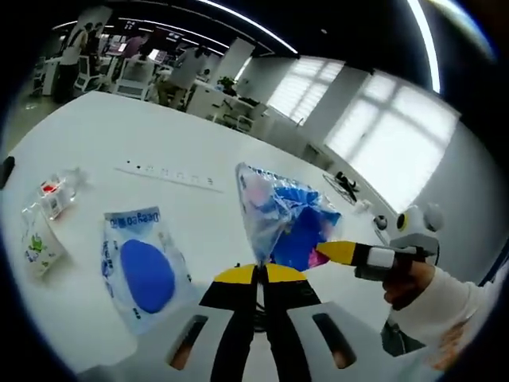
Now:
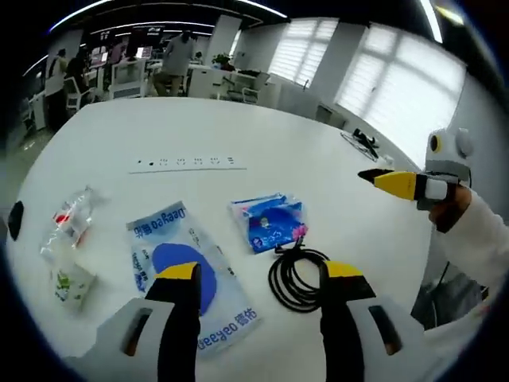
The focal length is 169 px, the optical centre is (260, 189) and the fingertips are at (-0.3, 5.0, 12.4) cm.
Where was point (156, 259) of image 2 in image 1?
[124, 252]
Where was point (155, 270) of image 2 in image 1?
[121, 261]
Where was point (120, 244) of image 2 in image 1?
[93, 230]
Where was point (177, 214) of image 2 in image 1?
[152, 217]
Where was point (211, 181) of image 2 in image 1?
[188, 196]
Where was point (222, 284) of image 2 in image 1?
[179, 288]
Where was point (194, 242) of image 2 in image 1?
[161, 245]
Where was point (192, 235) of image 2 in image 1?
[161, 239]
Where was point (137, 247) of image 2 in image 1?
[109, 237]
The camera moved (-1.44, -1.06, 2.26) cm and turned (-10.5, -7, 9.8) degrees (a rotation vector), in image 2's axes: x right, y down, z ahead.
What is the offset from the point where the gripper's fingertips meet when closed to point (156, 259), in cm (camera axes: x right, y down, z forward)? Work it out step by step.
Same point in image 1: (124, 252)
Lens distortion: too large to triangulate
Depth by eye ~ 18.5 cm
Right of the camera ~ -14.3 cm
Down from the camera ~ 9.7 cm
From the fingertips = (right, down, depth) - fingertips = (-14.3, 9.7, 18.5) - (-0.3, 5.0, 12.4) = (-14.0, 4.7, 6.1) cm
If I closed now, would that point be between the fingertips? no
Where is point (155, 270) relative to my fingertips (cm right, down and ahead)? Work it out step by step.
Same point in image 1: (121, 261)
Lens distortion: too large to triangulate
Depth by eye ~ 17.6 cm
Right of the camera ~ -14.2 cm
Down from the camera ~ 10.9 cm
From the fingertips = (right, down, depth) - fingertips = (-14.2, 10.9, 17.6) - (-0.3, 5.0, 12.4) = (-13.9, 5.9, 5.2) cm
If I closed now, would that point be between the fingertips? no
